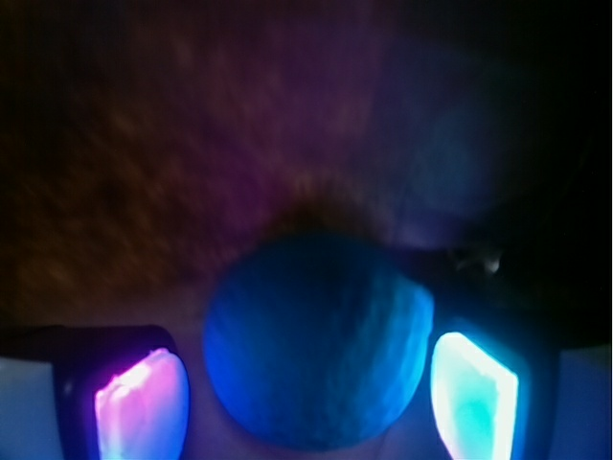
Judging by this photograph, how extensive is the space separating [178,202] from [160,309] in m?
0.03

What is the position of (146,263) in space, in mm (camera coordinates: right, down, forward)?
(-35, 7, 75)

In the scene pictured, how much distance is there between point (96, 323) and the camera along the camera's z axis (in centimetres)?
7.8

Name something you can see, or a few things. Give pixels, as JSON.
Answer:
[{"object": "blue ball", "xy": [316, 340]}]

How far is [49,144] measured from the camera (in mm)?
56

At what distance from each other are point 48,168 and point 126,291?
0.112 ft

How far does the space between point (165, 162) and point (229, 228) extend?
0.064 ft

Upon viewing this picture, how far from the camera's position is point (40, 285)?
0.07 meters

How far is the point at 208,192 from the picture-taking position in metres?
0.07

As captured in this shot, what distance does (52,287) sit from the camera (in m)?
0.07

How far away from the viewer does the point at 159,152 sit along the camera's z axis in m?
0.06

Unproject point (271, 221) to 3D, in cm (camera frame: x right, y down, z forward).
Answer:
(-0.4, -0.3, 7.1)

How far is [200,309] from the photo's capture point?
0.08 metres

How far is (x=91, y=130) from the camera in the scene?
0.185ft
